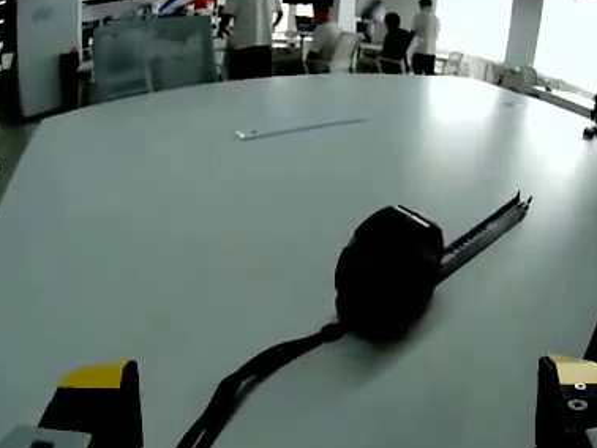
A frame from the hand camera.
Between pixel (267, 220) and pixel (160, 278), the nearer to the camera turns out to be pixel (160, 278).
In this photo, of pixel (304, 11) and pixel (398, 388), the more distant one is pixel (304, 11).
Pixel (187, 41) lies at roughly 1.142 meters from the camera.
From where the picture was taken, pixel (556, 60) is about 4.127 meters away.
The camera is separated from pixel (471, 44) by 5.322 meters.
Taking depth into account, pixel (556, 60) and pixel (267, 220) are 6.563 meters apart.
